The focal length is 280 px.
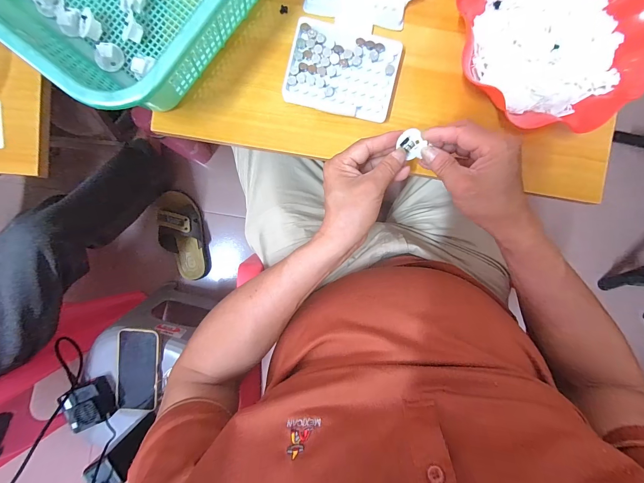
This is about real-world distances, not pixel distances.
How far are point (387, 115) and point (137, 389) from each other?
2.329 ft

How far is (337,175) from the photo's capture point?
0.30m

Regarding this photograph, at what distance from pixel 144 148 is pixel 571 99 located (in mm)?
944

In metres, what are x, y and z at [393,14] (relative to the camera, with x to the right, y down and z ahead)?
(0.091, -0.290, 0.363)

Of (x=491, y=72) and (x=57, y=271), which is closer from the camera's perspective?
(x=491, y=72)

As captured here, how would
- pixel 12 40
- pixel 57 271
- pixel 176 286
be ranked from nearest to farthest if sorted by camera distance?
pixel 12 40 → pixel 57 271 → pixel 176 286

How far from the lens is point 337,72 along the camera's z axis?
1.156ft

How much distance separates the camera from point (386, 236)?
0.42m

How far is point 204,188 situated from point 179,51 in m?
0.64

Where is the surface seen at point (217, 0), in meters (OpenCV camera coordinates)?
(-0.096, -0.224, 0.264)

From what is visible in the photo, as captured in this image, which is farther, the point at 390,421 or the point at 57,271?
the point at 57,271

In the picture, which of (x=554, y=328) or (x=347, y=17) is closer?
(x=554, y=328)

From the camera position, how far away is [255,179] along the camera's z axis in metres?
0.44

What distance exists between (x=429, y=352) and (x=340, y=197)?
0.17 m

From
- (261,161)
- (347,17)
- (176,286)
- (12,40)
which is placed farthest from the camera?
(176,286)

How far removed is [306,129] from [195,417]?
34.3cm

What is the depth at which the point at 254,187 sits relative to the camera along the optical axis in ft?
1.43

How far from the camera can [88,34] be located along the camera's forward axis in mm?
340

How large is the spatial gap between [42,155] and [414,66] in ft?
1.65

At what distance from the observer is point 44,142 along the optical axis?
0.37m

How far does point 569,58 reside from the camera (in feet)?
1.11

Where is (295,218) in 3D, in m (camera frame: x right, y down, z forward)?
(-0.039, -0.034, 0.421)

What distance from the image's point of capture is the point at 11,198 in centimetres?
99.0
